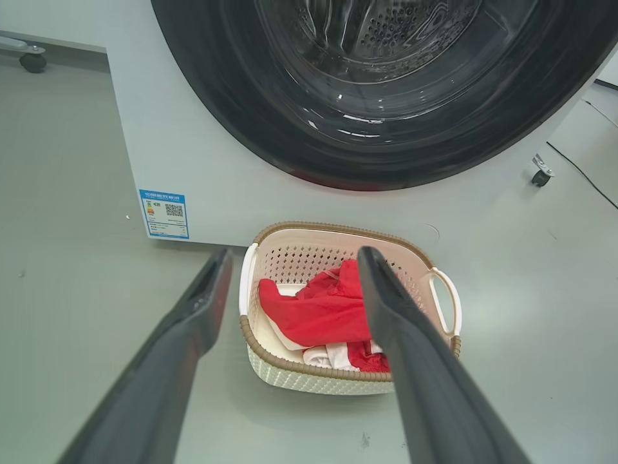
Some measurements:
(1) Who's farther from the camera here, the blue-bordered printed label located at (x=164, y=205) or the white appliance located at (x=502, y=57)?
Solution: Looking at the blue-bordered printed label located at (x=164, y=205) and the white appliance located at (x=502, y=57), the one further back is the blue-bordered printed label.
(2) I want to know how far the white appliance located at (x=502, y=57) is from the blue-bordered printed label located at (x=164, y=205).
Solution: In the real scene, the white appliance located at (x=502, y=57) and the blue-bordered printed label located at (x=164, y=205) are separated by 51.6 centimeters, point to point.
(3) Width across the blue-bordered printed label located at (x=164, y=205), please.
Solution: Edge to edge, the blue-bordered printed label located at (x=164, y=205) spans 7.2 centimeters.
